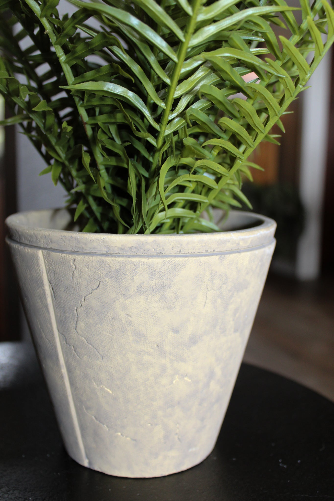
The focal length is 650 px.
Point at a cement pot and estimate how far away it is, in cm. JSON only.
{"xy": [141, 334], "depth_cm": 35.9}
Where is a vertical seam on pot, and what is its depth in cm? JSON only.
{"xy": [61, 358], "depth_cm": 38.1}
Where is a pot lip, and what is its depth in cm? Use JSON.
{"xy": [135, 243], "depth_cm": 34.2}
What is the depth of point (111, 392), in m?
0.37
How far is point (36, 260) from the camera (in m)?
0.36
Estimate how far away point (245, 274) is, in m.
0.38
